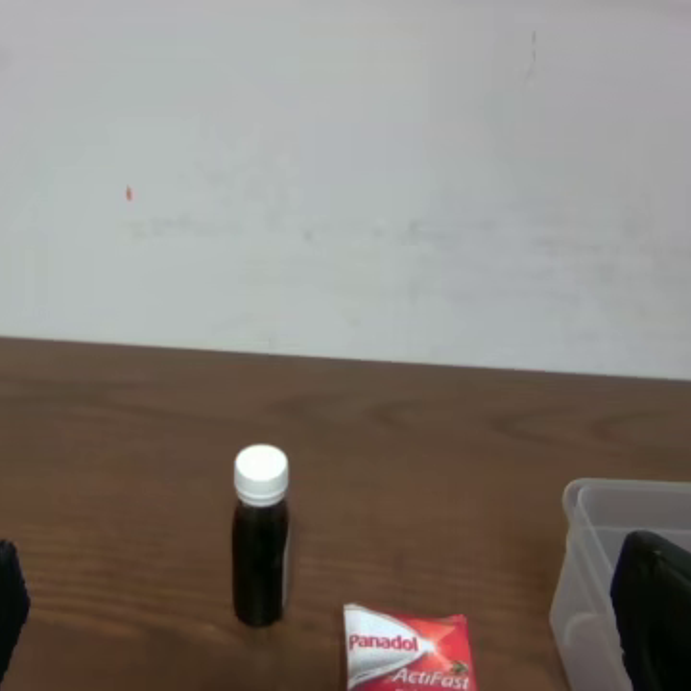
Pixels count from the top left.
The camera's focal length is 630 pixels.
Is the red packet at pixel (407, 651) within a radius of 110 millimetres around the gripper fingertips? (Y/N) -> N
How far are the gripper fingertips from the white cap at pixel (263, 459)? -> The fingertips are 0.251 metres from the white cap at pixel (263, 459).
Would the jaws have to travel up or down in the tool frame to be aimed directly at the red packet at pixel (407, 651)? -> To aim directly at the red packet at pixel (407, 651), the end effector must shift, in its own frame, down.
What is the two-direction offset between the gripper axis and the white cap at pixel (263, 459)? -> Aligning the claw with the white cap at pixel (263, 459) in gripper coordinates takes 0.022 metres to the left and 0.135 metres down.
